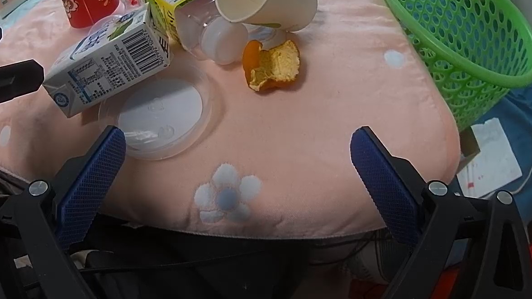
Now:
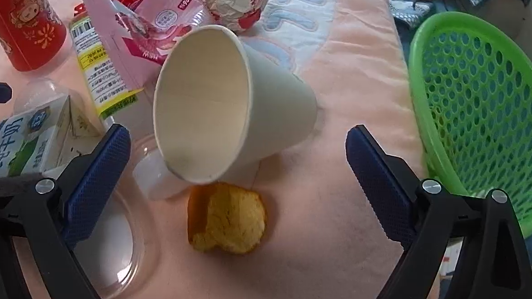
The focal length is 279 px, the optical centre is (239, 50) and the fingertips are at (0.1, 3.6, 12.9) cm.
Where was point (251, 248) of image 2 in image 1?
[293, 78]
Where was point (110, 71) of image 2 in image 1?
out of view
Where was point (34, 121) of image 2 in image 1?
[123, 18]
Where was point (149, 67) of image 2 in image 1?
out of view
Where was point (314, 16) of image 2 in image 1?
out of view
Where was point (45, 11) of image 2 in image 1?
out of view
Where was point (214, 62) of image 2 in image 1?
out of view
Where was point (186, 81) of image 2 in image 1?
out of view
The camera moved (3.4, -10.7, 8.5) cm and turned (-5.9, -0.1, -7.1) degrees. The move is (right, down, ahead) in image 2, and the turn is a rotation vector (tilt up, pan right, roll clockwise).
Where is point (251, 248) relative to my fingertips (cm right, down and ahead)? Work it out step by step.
In image 1: (293, 78)
Lens distortion: too large to triangulate
Estimated depth ≈ 12.5 cm
Right of the camera ≈ 0.7 cm
Down from the camera ≈ 10.9 cm
From the fingertips = (right, down, depth) - fingertips = (0.7, 10.9, 12.5) - (0.1, 3.6, 12.9) = (0.6, 7.3, -0.4) cm
Between the fingers? no
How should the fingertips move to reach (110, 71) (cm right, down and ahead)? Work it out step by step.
In image 1: out of view, so can't triangulate
Estimated depth ≈ 16.7 cm
Right of the camera ≈ -8.3 cm
Down from the camera ≈ 1.4 cm
From the fingertips = (right, down, depth) - fingertips = (-8.3, 1.4, 16.7) - (0.1, 3.6, 12.9) = (-8.4, -2.2, 3.8) cm
Between the fingers? no
